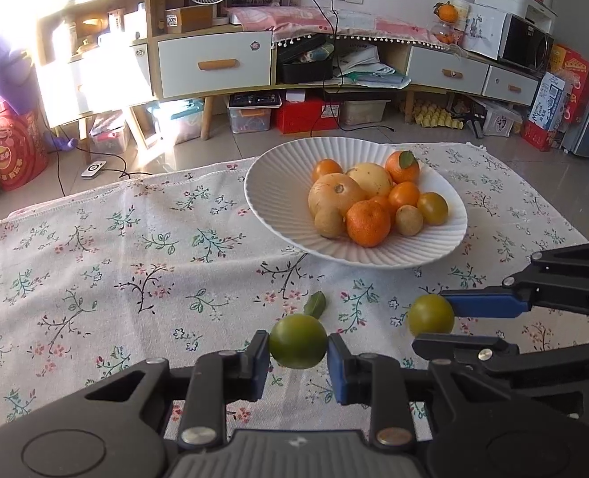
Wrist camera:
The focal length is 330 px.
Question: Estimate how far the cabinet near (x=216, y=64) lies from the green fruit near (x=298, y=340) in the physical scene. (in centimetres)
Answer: 101.2 centimeters

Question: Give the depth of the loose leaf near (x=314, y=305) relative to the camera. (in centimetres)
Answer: 25.1 centimeters

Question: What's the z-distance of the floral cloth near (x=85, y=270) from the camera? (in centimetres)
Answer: 25.4 centimeters

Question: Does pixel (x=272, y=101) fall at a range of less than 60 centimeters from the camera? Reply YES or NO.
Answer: NO

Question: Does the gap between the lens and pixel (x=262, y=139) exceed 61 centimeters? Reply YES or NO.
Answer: YES

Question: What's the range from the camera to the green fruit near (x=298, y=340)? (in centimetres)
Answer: 14.4 centimeters

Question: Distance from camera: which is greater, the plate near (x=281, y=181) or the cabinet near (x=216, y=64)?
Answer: The cabinet

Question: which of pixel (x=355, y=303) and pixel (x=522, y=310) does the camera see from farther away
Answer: Pixel (x=355, y=303)

